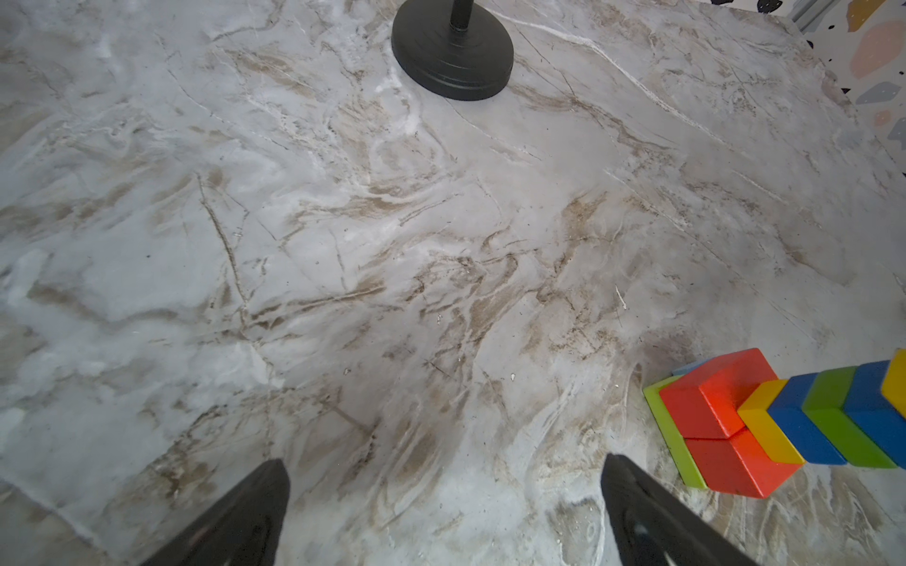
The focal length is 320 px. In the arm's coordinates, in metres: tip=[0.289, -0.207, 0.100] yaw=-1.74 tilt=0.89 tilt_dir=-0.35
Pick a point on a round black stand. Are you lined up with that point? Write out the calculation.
Round black stand: pixel (451, 44)
Going straight down, the gripper lands at: (408, 465)
Offset right in the picture ≈ 0.022 m
Offset up in the picture ≈ 0.310 m
Picture right, in the arm's axes = (cos(yaw), sin(yaw)) = (cos(-1.74), sin(-1.74)) = (-0.168, -0.986)
Picture up, in the arm's axes = (-sin(yaw), cos(yaw)) = (0.986, -0.168)
Move = offset right * picture right + offset up * picture up = 0.022 * (-0.168, -0.986) + 0.310 * (0.986, -0.168) = (0.302, -0.074) m
Target = tip + move = (0.289, -0.207) + (0.302, -0.074) = (0.591, -0.281) m
Distance to move = sqrt(0.302^2 + (-0.074)^2) = 0.311 m
Lined up (within 0.02 m)? 0.311 >= 0.02, so no
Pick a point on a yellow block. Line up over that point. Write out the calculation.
Yellow block: pixel (772, 439)
Going straight down, the gripper lands at: (408, 465)
Offset right in the picture ≈ 0.187 m
Offset up in the picture ≈ 0.010 m
Picture right, in the arm's axes = (cos(yaw), sin(yaw)) = (cos(-1.74), sin(-1.74)) = (-0.168, -0.986)
Picture up, in the arm's axes = (-sin(yaw), cos(yaw)) = (0.986, -0.168)
Move = offset right * picture right + offset up * picture up = 0.187 * (-0.168, -0.986) + 0.010 * (0.986, -0.168) = (-0.022, -0.186) m
Target = tip + move = (0.289, -0.207) + (-0.022, -0.186) = (0.267, -0.393) m
Distance to move = sqrt((-0.022)^2 + (-0.186)^2) = 0.187 m
Lined up before the move (within 0.02 m)? 0.187 >= 0.02, so no
